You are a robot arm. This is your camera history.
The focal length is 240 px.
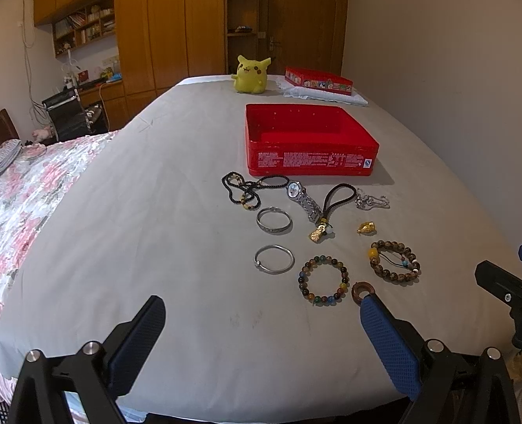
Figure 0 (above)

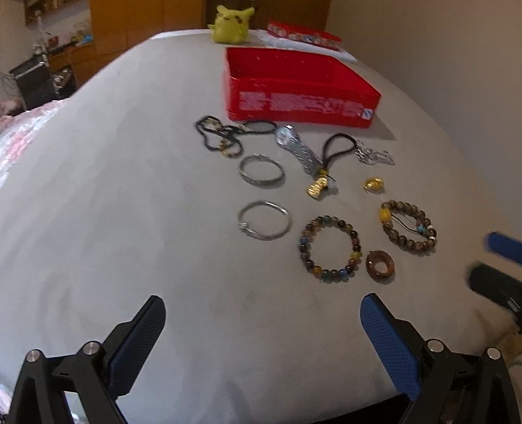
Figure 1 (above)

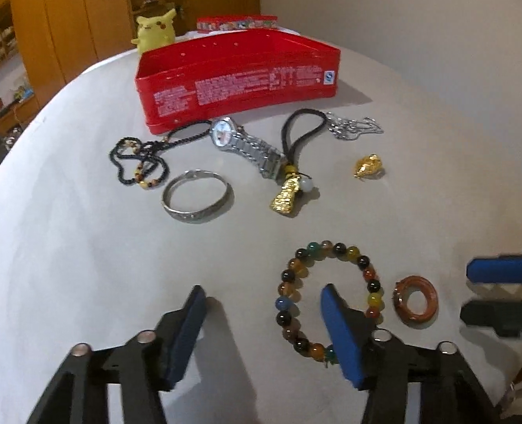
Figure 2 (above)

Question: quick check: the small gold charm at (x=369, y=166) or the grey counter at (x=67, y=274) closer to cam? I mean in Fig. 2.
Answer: It looks like the grey counter is nearer.

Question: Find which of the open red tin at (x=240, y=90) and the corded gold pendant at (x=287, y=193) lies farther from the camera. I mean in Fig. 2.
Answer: I think the open red tin.

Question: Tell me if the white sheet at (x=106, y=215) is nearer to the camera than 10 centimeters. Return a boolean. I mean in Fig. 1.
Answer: false

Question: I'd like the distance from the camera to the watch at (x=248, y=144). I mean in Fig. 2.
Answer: Roughly 19.5 centimeters.

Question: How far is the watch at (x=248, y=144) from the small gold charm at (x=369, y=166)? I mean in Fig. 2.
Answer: approx 10.1 centimeters

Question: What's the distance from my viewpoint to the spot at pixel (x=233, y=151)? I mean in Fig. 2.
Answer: It's about 20.7 centimeters away.

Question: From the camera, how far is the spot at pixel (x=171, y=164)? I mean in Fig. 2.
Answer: 19.8 centimeters from the camera.

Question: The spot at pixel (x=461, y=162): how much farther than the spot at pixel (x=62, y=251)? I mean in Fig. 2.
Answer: About 6.5 centimeters.

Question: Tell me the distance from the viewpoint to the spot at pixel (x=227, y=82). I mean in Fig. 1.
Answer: Somewhere near 32.5 centimeters.

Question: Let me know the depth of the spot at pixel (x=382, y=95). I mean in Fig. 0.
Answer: 165.3 centimeters.

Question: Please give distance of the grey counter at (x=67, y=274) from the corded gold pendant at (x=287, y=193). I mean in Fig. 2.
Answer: Roughly 17.0 centimeters.

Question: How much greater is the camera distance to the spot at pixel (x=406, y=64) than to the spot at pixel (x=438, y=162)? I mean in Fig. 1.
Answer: 74.3 centimeters.

